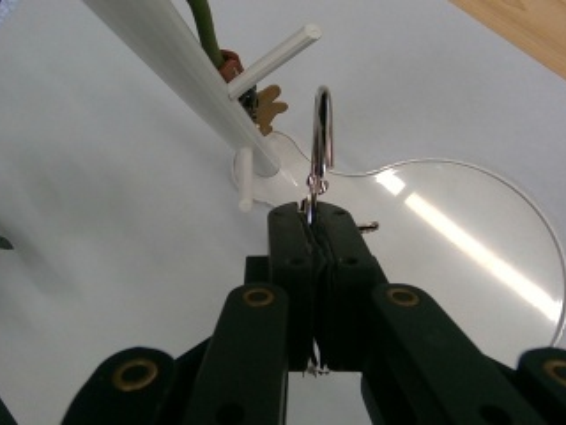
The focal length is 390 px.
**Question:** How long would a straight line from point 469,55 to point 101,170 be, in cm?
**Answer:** 31.9 cm

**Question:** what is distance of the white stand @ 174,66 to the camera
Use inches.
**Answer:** 5.4 in

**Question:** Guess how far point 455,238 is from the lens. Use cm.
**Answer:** 27.7 cm

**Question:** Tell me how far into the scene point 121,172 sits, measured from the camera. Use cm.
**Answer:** 33.7 cm

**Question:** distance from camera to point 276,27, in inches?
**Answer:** 12.9 in

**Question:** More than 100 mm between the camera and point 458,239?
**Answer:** yes

